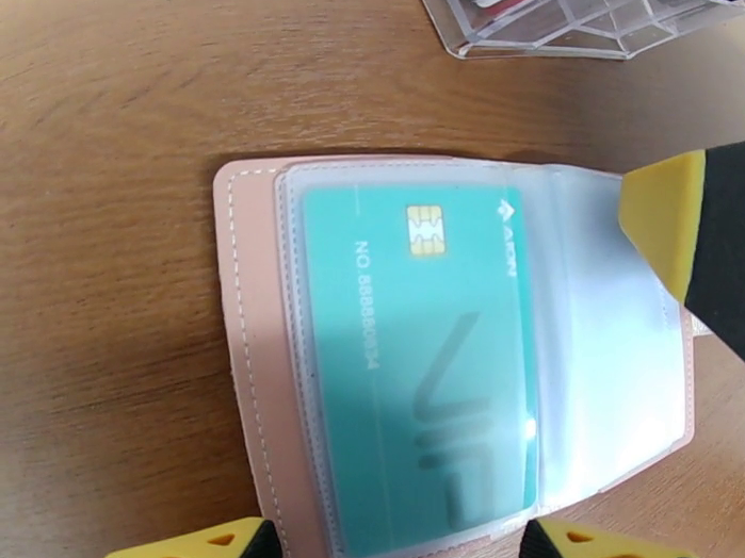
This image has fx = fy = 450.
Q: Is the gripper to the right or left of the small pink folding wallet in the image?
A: Left.
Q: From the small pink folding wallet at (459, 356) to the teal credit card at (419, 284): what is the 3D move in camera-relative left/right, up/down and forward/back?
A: Left: 0.4 inches, up: 0.7 inches, back: 0.1 inches.
